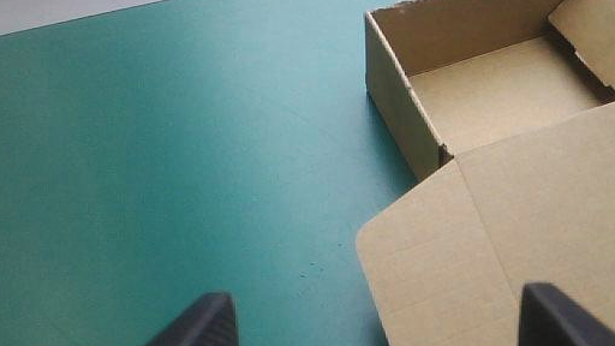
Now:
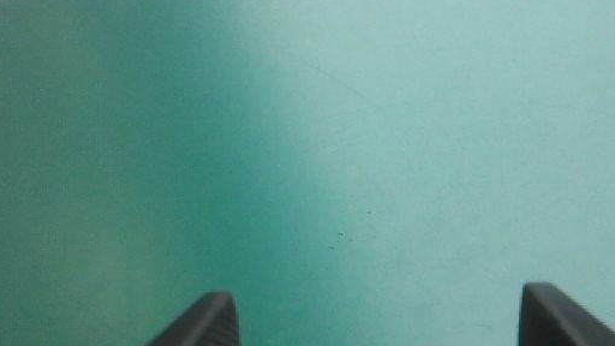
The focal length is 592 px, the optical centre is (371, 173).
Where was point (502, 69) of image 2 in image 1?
[464, 118]
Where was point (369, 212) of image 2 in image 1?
[339, 243]
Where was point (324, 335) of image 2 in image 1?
out of view
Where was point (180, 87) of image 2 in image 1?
[164, 125]
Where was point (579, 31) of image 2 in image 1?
[533, 88]
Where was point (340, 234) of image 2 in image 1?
[311, 264]
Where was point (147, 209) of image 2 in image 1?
[125, 237]
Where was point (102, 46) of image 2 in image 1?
[90, 86]
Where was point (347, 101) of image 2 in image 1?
[322, 142]
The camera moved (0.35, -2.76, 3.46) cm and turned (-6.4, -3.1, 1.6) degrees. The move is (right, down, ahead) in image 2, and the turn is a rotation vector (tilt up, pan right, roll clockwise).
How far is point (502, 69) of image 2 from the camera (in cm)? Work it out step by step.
In image 1: (464, 118)
Lens distortion: small
Corrected for the turn = (464, 118) rotated by (6.4, 3.1, -1.6) degrees = (497, 46)
Parallax in y = 46 - 69 = -23 px
Pixels from centre = 46 - 173 = -127 px
Depth = (focal length × move down - pixels from centre × move ahead) / parallax = (592 × (-2.76) - (-127) × 3.46) / (-23) = (-1633.92 - (-439.42)) / (-23) = -1194.5 / (-23) = 51.9 cm
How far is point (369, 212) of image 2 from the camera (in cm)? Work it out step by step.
In image 1: (339, 243)
Lens distortion: small
Corrected for the turn = (339, 243) rotated by (6.4, 3.1, -1.6) degrees = (372, 177)
Parallax in y = 177 - 212 = -35 px
Pixels from centre = 177 - 173 = 4 px
Depth = (focal length × move down - pixels from centre × move ahead) / parallax = (592 × (-2.76) - 4 × 3.46) / (-35) = (-1633.92 - 13.84) / (-35) = -1647.76 / (-35) = 47.1 cm
